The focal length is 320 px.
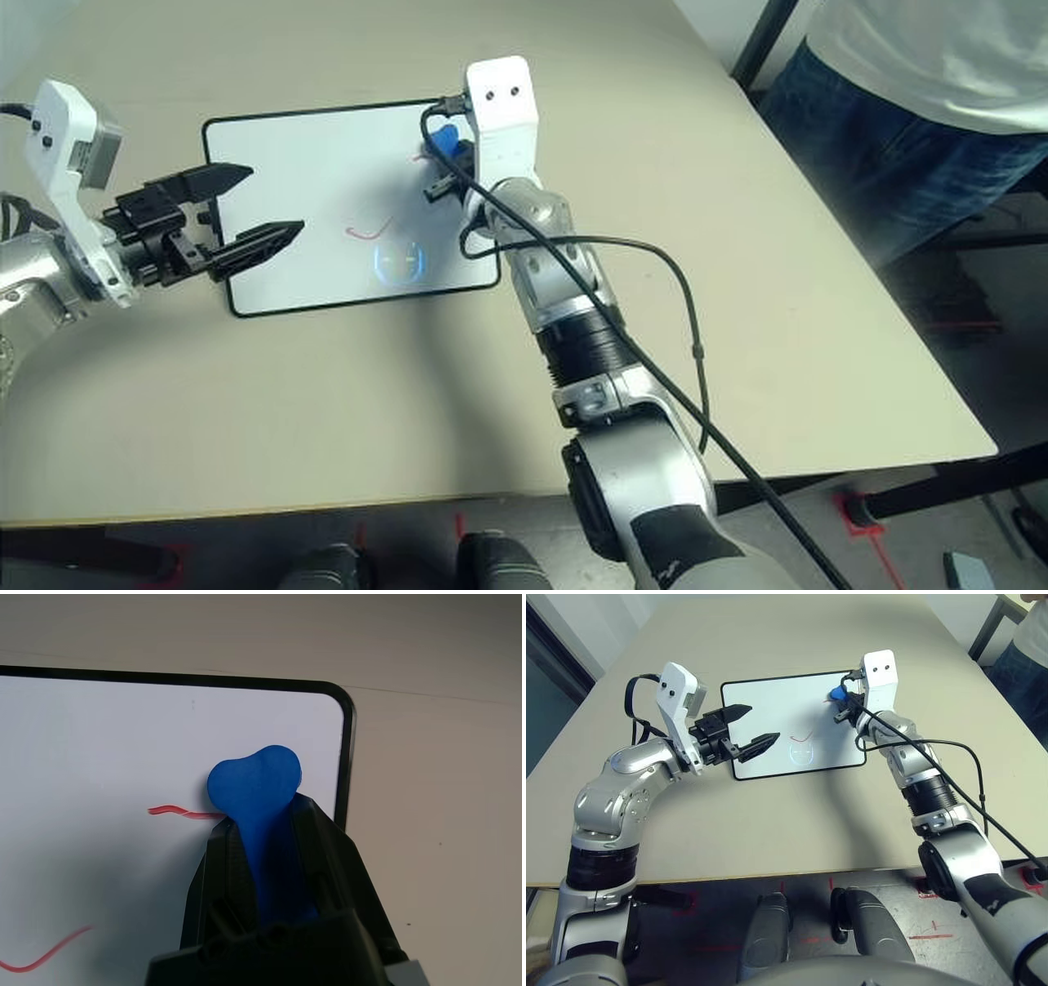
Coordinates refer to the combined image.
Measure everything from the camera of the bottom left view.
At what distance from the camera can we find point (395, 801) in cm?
16.2

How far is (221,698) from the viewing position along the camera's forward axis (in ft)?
0.499

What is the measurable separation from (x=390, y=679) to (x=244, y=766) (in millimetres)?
89

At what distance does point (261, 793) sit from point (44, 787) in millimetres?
104

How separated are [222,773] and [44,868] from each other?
0.101 meters

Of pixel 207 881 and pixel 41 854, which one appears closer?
pixel 207 881

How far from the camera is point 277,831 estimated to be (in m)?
0.127

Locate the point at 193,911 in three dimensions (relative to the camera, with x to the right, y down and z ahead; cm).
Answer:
(-1.8, 3.5, 9.1)

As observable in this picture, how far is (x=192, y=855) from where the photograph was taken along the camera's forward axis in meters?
0.156

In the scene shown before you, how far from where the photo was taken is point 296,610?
0.505 ft

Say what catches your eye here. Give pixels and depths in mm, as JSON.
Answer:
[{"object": "blue eraser", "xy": [254, 785], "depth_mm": 127}, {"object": "short red squiggle", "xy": [176, 810], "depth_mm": 154}]

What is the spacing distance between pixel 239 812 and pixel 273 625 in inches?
3.64

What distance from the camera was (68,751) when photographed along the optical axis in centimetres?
14.9

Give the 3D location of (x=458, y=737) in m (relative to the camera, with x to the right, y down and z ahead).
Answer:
(0.103, -0.027, 0.162)

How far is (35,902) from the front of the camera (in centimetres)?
15.3

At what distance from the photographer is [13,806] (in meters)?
0.150

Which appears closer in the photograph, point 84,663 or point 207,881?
point 207,881
